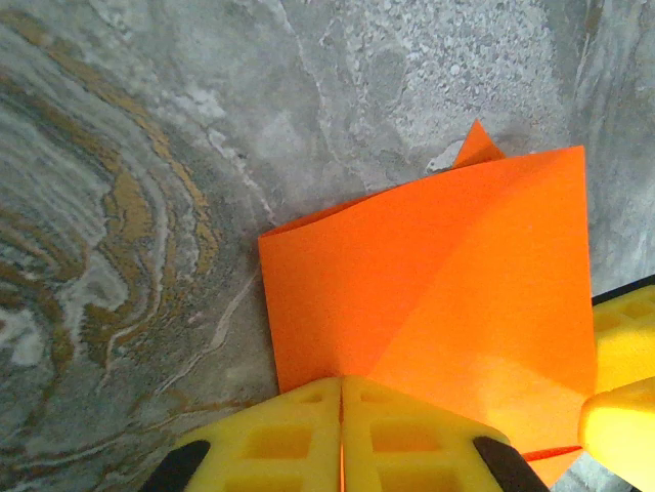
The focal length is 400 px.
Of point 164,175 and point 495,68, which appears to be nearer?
point 164,175

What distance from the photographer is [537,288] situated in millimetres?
114

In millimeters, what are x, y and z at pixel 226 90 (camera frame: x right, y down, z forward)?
(-17, -25, 64)

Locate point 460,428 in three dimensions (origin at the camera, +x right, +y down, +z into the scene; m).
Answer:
(0.021, 0.030, 0.066)

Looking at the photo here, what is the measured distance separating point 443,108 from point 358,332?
0.057 meters

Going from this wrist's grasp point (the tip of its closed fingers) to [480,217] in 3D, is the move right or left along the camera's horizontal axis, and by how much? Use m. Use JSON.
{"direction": "right", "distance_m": 0.038}

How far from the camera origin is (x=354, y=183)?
0.278ft

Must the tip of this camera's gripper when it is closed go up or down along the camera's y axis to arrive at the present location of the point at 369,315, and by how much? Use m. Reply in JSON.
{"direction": "up", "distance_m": 0.019}

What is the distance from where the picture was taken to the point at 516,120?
11.8cm

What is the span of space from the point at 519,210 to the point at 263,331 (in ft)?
0.248

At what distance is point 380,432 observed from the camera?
0.070 m

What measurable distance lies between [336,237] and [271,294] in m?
0.018

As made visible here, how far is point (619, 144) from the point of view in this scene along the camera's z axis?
0.174 meters

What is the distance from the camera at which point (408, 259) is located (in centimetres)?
9.6

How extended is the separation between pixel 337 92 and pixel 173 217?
0.127 feet

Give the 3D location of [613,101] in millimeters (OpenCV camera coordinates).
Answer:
(113, -58, 160)

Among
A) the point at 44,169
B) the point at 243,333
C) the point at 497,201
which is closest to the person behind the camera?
the point at 44,169

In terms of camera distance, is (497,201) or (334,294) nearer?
(334,294)

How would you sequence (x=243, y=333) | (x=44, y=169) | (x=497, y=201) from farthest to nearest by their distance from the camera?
(x=497, y=201), (x=243, y=333), (x=44, y=169)

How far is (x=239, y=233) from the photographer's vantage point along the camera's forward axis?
7.1cm

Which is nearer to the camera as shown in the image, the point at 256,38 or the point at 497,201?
the point at 256,38

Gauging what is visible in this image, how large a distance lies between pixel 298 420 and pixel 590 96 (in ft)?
0.498

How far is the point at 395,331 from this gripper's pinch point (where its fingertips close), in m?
0.021

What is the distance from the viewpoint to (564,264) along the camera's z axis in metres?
0.114

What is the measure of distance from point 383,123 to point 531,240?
0.056 metres

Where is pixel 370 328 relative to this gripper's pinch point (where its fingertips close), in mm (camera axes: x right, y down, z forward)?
(8, -16, 0)

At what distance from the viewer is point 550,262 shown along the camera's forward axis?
0.113 metres
